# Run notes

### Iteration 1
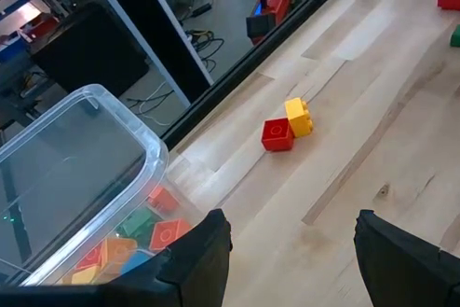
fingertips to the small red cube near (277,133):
244 mm.

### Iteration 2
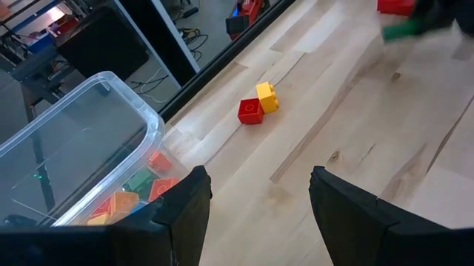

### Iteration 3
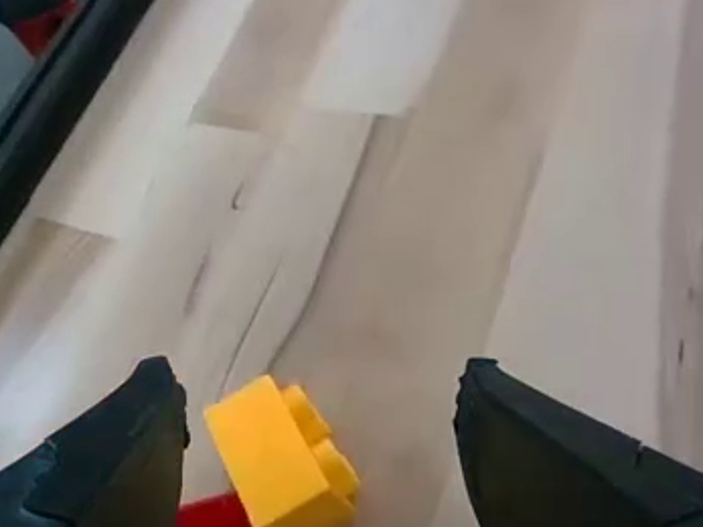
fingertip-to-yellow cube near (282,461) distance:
45 mm.
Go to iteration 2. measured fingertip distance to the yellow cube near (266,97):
240 mm.
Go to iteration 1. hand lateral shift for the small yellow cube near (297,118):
Right: 24 mm.
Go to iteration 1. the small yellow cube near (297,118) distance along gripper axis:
240 mm.
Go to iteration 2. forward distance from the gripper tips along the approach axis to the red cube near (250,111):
242 mm.
